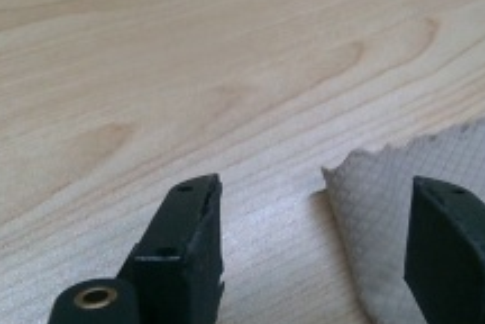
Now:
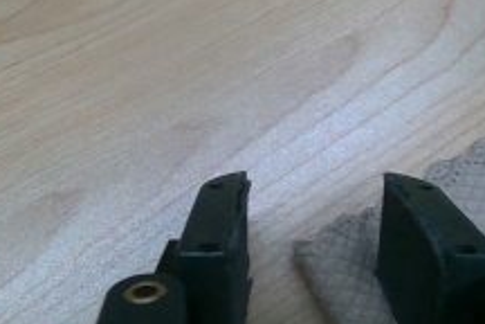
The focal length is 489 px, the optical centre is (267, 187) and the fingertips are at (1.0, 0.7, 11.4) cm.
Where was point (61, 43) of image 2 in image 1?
[126, 19]
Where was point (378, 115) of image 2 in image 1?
[377, 99]
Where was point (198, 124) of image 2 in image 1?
[233, 90]
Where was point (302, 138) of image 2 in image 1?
[316, 108]
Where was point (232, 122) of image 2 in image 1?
[261, 91]
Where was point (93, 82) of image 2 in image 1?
[150, 49]
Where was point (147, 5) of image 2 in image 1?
[197, 1]
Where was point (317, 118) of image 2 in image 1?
[329, 95]
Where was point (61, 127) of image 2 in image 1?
[121, 77]
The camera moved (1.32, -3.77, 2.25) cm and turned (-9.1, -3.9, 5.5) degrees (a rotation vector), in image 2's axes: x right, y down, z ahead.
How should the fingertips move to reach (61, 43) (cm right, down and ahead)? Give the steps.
Match in image 1: (126, 19)
Lens distortion: small
With the camera's turn undone = (126, 19) rotated by (9.1, 3.9, -5.5) degrees = (133, -55)
Shift in y = -55 − 43 = -98 px
Pixels from centre = -55 − 187 = -242 px
Depth = (focal length × move down − pixels from centre × move ahead) / shift = (489 × (-3.77) − (-242) × 2.25) / (-98) = (-1843.53 − (-544.5)) / (-98) = -1299.03 / (-98) = 13.3 cm
Right of the camera = (x − centre x) × depth / focal length = (61 − 267) × 13.3 / 489 = -5.6 cm
Down from the camera = (y − centre y) × depth / focal length = (43 − 187) × 13.3 / 489 = -3.9 cm
From the fingertips = (right, down, depth) − fingertips = (-5.6, -3.9, 13.3) − (1.0, 0.7, 11.4) = (-6.6, -4.6, 1.9) cm
Would the fingertips close on that exact spot? no
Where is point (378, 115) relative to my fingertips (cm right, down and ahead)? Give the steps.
Match in image 1: (377, 99)
Lens distortion: small
With the camera's turn undone = (377, 99) rotated by (9.1, 3.9, -5.5) degrees = (405, 1)
Shift in y = 1 − 115 = -114 px
Pixels from centre = 1 − 187 = -186 px
Depth = (focal length × move down − pixels from centre × move ahead) / shift = (489 × (-3.77) − (-186) × 2.25) / (-114) = (-1843.53 − (-418.5)) / (-114) = -1425.03 / (-114) = 12.5 cm
Right of the camera = (x − centre x) × depth / focal length = (378 − 267) × 12.5 / 489 = 2.8 cm
Down from the camera = (y − centre y) × depth / focal length = (115 − 187) × 12.5 / 489 = -1.8 cm
From the fingertips = (right, down, depth) − fingertips = (2.8, -1.8, 12.5) − (1.0, 0.7, 11.4) = (1.8, -2.5, 1.1) cm
Would the fingertips close on that exact spot? no
